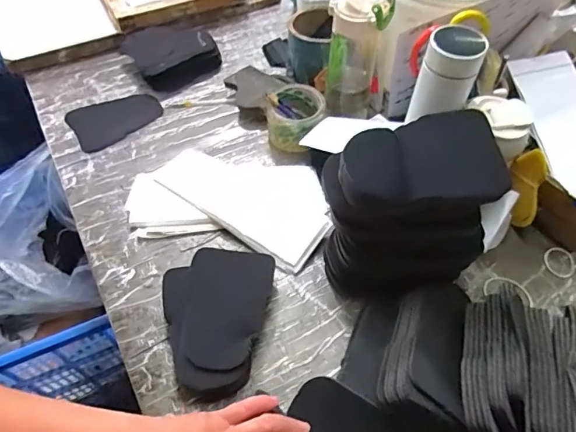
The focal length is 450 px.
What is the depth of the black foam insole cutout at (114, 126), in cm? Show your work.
Endpoints: (76, 137), (155, 97)
Actual size ≈ 15.1 cm
Size in the image = √((155 - 76)² + (137 - 97)²) = 89 px
Distance = focal length × actual size / size in the image = 450 × 15.1 / 89 = 76.3 cm
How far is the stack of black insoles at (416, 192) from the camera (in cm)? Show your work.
Endpoints: (321, 183), (512, 183)
Actual size ≈ 21.4 cm
Size in the image = 512 - 321 = 191 px
Distance = focal length × actual size / size in the image = 450 × 21.4 / 191 = 50.4 cm
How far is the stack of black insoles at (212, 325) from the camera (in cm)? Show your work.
Endpoints: (214, 247), (214, 401)
Actual size ≈ 18.0 cm
Size in the image = 401 - 247 = 154 px
Distance = focal length × actual size / size in the image = 450 × 18.0 / 154 = 52.6 cm
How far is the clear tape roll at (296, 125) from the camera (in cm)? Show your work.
Endpoints: (296, 83), (296, 153)
Actual size ≈ 11.1 cm
Size in the image = 153 - 83 = 70 px
Distance = focal length × actual size / size in the image = 450 × 11.1 / 70 = 71.4 cm
